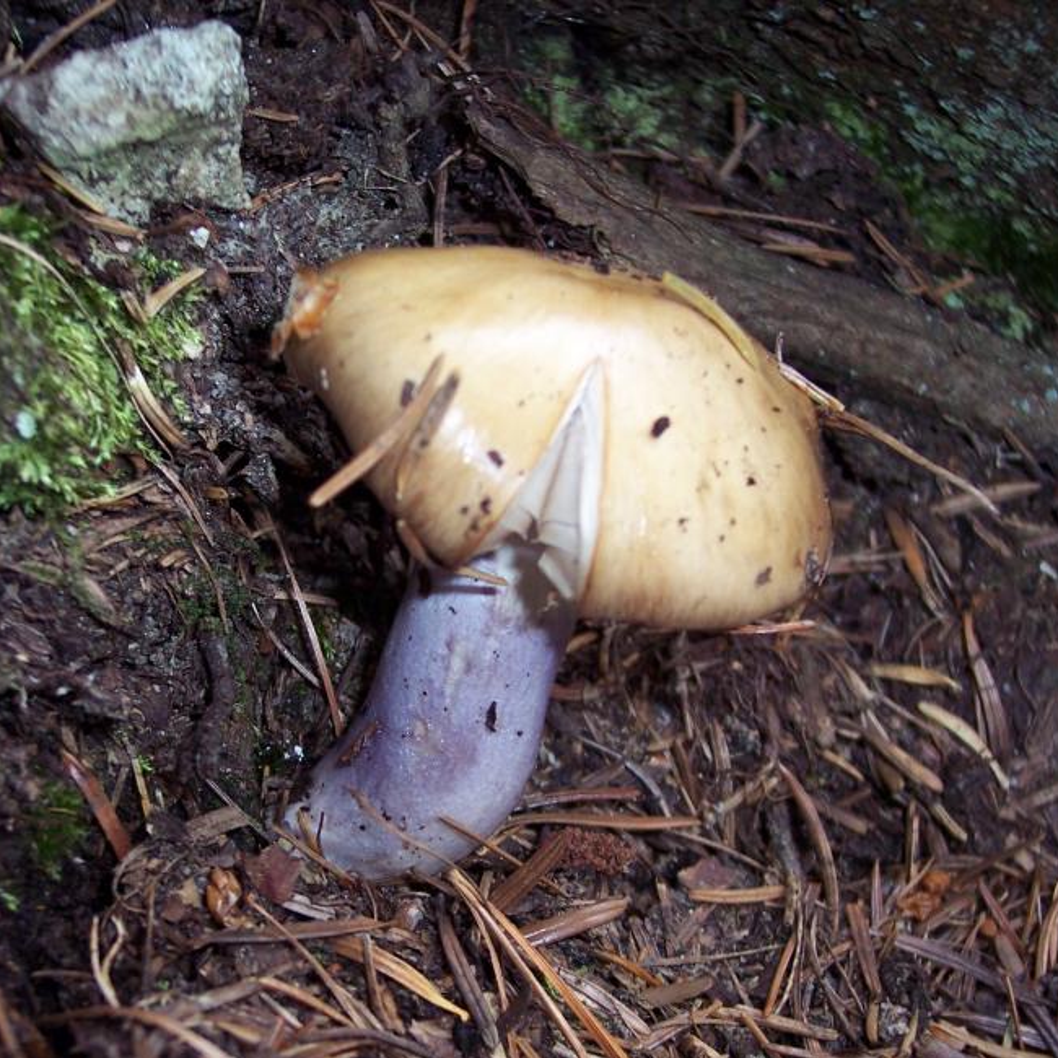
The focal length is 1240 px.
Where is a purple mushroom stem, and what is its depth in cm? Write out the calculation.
Pixel: (466, 681)
Endpoints: (358, 871), (598, 363)
Size in the image = √((598 − 358)² + (871 − 363)²) = 562 px
Actual size ≈ 8.1 cm
Depth = focal length × actual size ÷ size in the image = 1240 × 8.1 ÷ 562 = 17.9 cm
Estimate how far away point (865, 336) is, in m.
0.212
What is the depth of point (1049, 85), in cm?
18.6
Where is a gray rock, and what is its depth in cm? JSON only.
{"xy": [144, 119], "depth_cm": 16.2}
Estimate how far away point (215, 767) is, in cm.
18.3
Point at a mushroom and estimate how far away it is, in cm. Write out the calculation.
Pixel: (533, 511)
Endpoints: (371, 878), (635, 277)
Size in the image = √((635 − 371)² + (878 − 277)²) = 656 px
Actual size ≈ 7.7 cm
Depth = focal length × actual size ÷ size in the image = 1240 × 7.7 ÷ 656 = 14.6 cm
